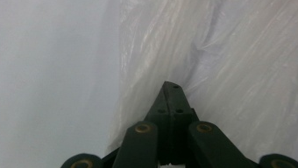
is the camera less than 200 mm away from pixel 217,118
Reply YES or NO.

YES

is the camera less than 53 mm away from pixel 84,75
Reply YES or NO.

NO

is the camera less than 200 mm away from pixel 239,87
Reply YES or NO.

YES

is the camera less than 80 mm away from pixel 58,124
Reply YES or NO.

NO

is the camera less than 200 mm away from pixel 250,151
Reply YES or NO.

YES

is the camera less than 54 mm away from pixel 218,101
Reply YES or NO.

NO

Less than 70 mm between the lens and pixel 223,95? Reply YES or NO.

NO

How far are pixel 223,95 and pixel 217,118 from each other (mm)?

~13 mm

